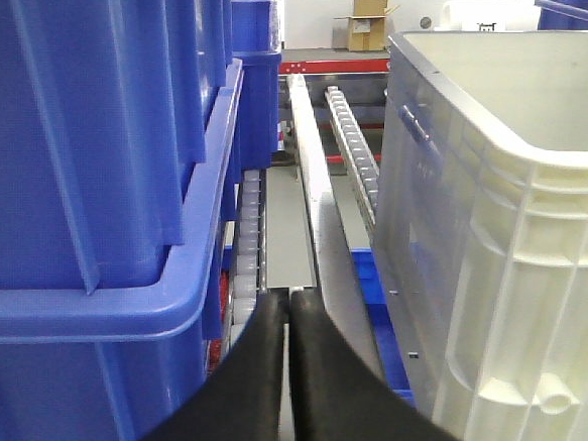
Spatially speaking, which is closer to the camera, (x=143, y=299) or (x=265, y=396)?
(x=265, y=396)

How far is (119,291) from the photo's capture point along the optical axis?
20.7cm

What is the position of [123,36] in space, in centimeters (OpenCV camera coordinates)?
(-6.0, -6.5, 17.4)

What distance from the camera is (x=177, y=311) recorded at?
200 millimetres

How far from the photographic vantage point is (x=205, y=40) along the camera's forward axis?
0.420 m

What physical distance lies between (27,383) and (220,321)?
0.159 metres

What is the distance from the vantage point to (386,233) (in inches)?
19.42

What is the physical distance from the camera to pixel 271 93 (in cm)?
68.6

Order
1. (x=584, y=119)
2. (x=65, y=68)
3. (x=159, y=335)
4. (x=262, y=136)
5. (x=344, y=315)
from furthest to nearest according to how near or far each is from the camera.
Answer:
(x=262, y=136), (x=584, y=119), (x=344, y=315), (x=159, y=335), (x=65, y=68)

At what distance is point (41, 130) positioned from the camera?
175mm

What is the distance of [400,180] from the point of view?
1.374 ft

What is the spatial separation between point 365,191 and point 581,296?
1.477ft

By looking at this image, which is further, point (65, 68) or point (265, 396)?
point (65, 68)

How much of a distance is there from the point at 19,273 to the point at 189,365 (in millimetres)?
90

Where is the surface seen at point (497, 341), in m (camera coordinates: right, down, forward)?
(0.099, 0.059, 0.248)

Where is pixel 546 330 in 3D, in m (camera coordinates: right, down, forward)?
(0.119, 0.052, 0.241)

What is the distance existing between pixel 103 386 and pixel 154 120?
120mm

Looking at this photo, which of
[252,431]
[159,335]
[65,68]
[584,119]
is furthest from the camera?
[584,119]

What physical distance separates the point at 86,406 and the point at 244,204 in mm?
410

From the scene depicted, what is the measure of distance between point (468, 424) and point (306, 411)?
0.228 metres

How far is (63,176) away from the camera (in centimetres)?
18.0

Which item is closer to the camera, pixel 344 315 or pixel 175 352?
pixel 175 352

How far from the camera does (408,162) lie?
1.262 ft
